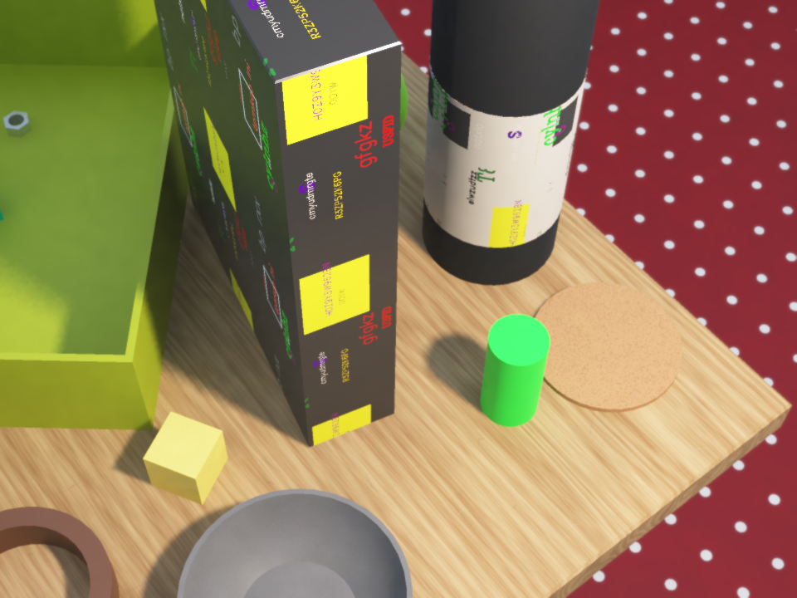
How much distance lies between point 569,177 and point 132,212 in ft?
3.233

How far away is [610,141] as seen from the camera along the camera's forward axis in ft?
5.786

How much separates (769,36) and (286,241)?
58.37 inches

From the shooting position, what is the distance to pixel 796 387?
1.537 m

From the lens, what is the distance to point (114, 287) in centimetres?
80.0

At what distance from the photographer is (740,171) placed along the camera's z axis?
1735mm

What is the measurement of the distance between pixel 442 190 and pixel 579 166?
1.011 m

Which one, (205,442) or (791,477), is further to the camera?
(791,477)

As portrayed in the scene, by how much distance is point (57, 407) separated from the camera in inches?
28.54

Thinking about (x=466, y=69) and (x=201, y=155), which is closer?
(x=466, y=69)

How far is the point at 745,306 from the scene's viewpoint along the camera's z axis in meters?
1.605

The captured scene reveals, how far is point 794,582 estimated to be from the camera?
1.393m

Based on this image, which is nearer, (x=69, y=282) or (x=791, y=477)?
(x=69, y=282)

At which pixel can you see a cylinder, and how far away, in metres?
(514,370), 0.698 metres

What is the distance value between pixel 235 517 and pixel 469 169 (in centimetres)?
23.4

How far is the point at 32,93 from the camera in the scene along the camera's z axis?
0.896 meters

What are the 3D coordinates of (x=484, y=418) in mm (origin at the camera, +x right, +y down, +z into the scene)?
(51, 71, 752)

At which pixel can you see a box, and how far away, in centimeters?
(299, 186), 55.1 centimeters

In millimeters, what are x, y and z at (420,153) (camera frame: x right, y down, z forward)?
(15, -100, 872)
